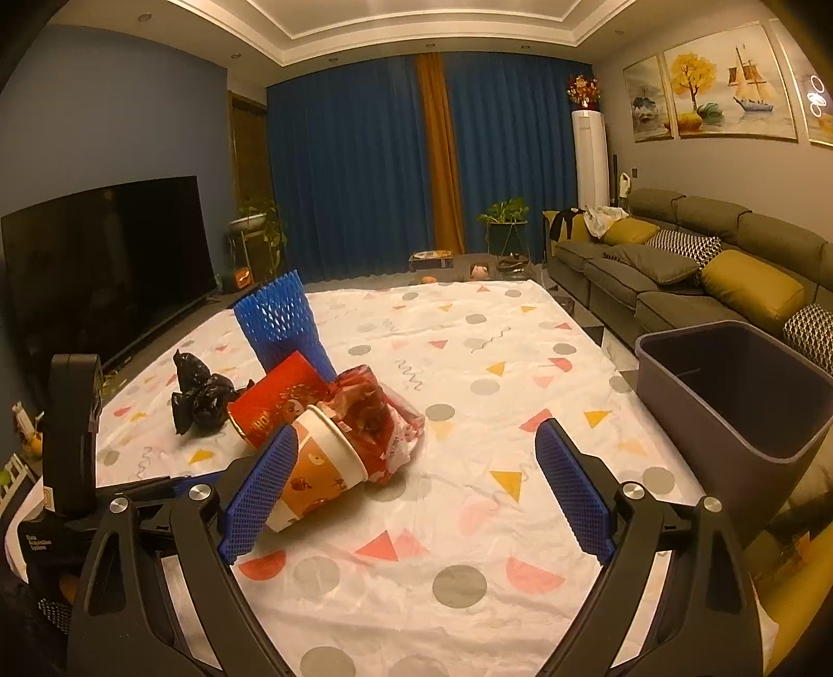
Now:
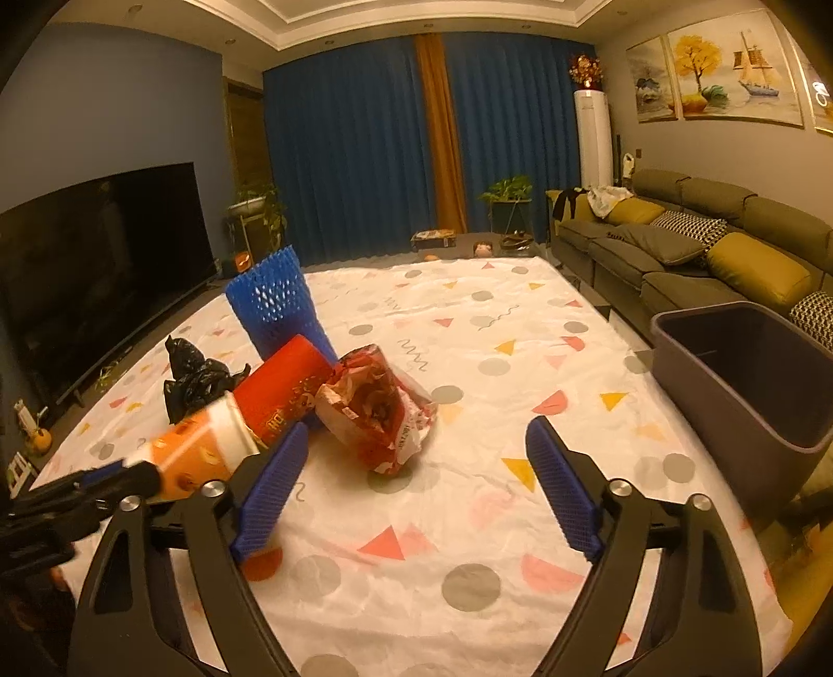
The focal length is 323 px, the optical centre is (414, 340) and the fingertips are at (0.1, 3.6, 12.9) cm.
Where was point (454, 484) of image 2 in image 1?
[444, 493]
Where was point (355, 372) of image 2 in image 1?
[348, 390]
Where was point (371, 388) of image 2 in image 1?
[363, 404]
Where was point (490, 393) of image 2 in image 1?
[480, 411]
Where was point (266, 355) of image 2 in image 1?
[267, 372]
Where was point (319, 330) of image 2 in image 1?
[320, 350]
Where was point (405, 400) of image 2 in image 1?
[394, 415]
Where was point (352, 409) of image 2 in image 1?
[346, 422]
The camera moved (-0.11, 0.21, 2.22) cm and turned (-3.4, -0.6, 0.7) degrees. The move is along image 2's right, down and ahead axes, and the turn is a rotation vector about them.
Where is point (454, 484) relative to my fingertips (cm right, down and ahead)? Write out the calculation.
Same point in image 1: (444, 493)
Lens distortion: too large to triangulate
Depth by eye ≈ 20.9 cm
Right of the camera ≈ 2.8 cm
Down from the camera ≈ 10.0 cm
From the fingertips = (right, down, depth) − fingertips = (2.8, 10.0, 20.9) − (0.1, 3.6, 12.9) = (2.7, 6.4, 8.0) cm
Between the fingers? no
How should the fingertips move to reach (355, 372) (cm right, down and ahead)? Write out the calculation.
Same point in image 1: (348, 390)
Lens distortion: small
Corrected for the turn = (348, 390) rotated by (3.4, 0.6, -0.7) degrees = (352, 371)
Parallax in x = 352 − 355 = -3 px, too small to triangulate
Depth by eye ≈ 21.0 cm
Right of the camera = (x − centre x) × depth / focal length = (355 − 414) × 21.0 / 323 = -3.8 cm
Down from the camera = (y − centre y) × depth / focal length = (372 − 340) × 21.0 / 323 = 2.1 cm
From the fingertips = (right, down, depth) − fingertips = (-3.8, 2.1, 21.0) − (0.1, 3.6, 12.9) = (-3.9, -1.5, 8.1) cm
Between the fingers? no
